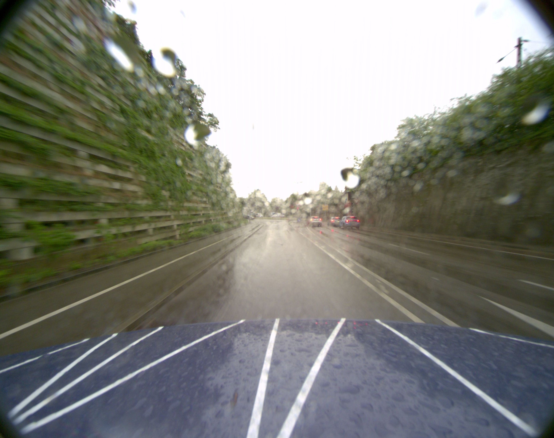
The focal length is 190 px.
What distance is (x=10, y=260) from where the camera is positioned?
4.47 meters

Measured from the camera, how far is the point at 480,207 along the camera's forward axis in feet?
33.8

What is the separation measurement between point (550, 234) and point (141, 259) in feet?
49.4

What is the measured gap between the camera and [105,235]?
6.86 meters

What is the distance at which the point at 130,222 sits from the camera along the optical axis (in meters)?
8.26

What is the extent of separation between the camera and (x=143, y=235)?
30.0 feet

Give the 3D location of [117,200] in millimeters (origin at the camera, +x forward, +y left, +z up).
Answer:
(7707, 6371, 806)

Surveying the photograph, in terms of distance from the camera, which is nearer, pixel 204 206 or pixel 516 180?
pixel 516 180

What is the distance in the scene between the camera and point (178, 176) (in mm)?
13050

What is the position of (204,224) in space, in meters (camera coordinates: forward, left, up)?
(16.52, 6.30, -0.27)

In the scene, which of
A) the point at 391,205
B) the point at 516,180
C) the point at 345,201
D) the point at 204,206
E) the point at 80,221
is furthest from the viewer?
the point at 345,201

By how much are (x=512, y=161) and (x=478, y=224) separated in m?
3.23

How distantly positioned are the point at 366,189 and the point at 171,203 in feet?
81.4

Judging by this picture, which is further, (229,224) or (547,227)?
(229,224)

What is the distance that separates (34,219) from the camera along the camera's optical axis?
4983mm

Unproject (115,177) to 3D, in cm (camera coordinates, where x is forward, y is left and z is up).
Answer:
(813, 678, 181)

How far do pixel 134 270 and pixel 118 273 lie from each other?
0.37 metres

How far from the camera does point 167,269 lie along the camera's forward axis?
599cm

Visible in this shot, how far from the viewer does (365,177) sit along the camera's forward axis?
2442 centimetres

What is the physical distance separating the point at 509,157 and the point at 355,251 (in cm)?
885

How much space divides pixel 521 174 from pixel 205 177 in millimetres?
21753

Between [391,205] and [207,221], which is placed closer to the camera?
[207,221]

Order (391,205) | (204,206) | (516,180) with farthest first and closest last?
(391,205) → (204,206) → (516,180)
